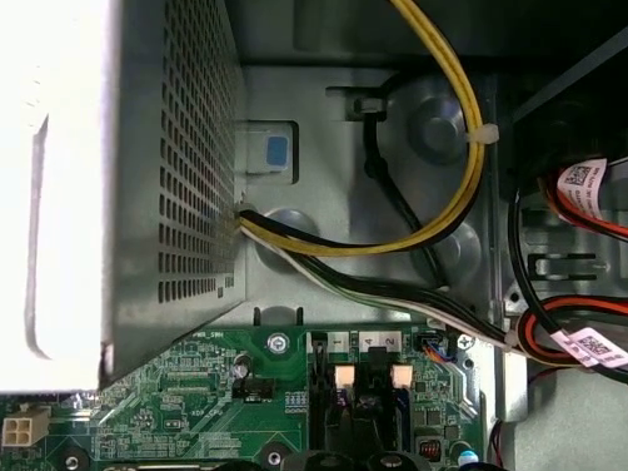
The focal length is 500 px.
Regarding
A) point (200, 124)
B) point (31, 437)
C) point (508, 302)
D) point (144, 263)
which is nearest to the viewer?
point (144, 263)

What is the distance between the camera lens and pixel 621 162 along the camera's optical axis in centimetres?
13.7

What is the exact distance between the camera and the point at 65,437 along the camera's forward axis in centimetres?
18.6

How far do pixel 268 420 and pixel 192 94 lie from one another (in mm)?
136

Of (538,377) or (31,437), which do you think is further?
(538,377)

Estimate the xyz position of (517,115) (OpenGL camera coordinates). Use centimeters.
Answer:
(8.4, 4.9, -20.3)

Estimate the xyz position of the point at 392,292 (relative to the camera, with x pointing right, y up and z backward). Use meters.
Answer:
(0.030, -0.022, -0.192)

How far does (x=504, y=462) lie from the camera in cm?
20.5

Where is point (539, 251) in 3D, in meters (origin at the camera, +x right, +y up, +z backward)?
(0.094, -0.007, -0.205)

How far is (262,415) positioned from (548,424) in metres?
0.123

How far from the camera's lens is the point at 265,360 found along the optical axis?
0.628 ft

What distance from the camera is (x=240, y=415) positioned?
0.189 m

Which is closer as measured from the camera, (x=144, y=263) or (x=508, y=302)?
(x=144, y=263)

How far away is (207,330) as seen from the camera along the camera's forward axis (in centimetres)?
19.1

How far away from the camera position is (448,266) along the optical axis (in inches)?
8.16

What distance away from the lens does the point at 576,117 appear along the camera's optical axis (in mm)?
156

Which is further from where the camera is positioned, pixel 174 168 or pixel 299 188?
pixel 299 188

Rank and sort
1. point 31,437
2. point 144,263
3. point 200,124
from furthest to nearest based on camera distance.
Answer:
point 31,437 → point 200,124 → point 144,263

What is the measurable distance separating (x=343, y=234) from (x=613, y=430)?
14.6 centimetres

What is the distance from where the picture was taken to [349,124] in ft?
0.692

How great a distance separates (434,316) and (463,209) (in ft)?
0.187

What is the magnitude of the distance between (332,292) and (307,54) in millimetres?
97

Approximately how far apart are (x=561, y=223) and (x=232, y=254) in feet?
0.454
